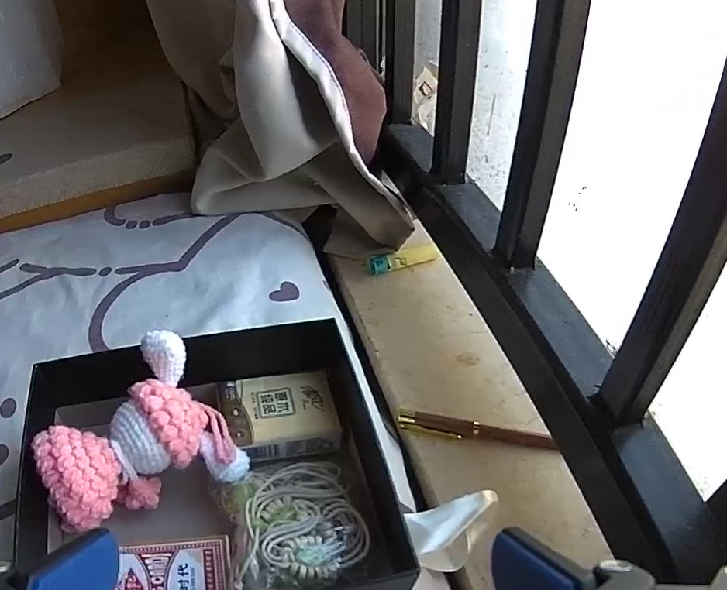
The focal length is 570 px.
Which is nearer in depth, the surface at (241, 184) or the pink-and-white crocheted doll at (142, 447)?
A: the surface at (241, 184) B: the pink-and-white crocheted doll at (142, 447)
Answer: B
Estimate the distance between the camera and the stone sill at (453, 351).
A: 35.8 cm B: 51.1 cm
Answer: B
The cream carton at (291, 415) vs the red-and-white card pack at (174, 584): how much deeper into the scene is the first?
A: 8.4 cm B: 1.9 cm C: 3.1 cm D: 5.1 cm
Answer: A
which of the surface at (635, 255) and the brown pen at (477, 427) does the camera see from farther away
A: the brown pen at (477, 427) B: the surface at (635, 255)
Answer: A
